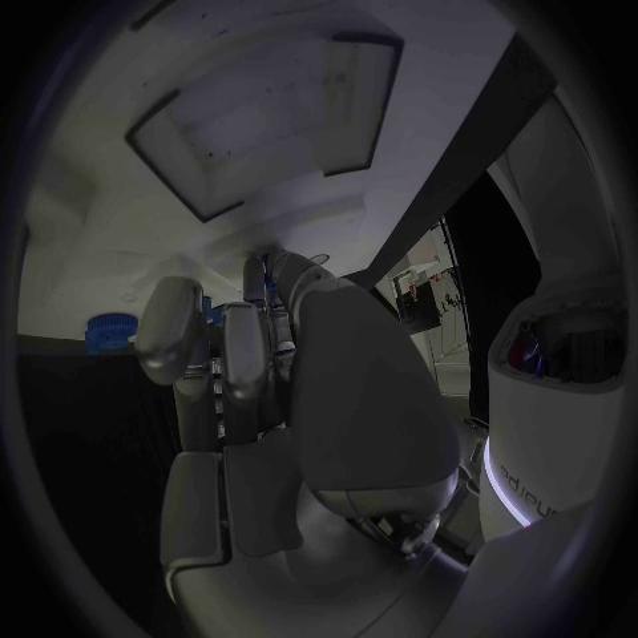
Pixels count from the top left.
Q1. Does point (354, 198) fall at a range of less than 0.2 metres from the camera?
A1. yep

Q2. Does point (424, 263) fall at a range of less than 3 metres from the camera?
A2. yep

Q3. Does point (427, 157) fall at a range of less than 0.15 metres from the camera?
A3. yep

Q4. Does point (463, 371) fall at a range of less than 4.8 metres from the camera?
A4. yep

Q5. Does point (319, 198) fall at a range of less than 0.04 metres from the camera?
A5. nope

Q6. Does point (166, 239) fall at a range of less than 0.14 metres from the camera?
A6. yep

